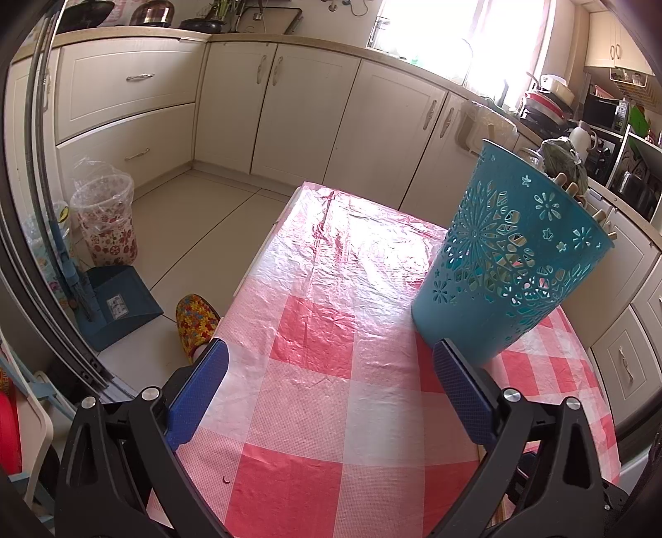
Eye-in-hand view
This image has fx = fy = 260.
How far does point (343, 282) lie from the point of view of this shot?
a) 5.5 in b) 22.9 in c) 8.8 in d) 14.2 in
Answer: c) 8.8 in
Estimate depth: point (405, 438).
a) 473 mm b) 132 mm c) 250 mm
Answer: b) 132 mm
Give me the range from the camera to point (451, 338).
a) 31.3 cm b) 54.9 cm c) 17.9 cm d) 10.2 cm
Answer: c) 17.9 cm
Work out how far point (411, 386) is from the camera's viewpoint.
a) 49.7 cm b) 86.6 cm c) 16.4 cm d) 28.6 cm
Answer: c) 16.4 cm
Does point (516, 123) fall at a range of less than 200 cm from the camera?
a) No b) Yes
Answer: b) Yes
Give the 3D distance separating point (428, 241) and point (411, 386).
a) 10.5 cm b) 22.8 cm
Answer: b) 22.8 cm
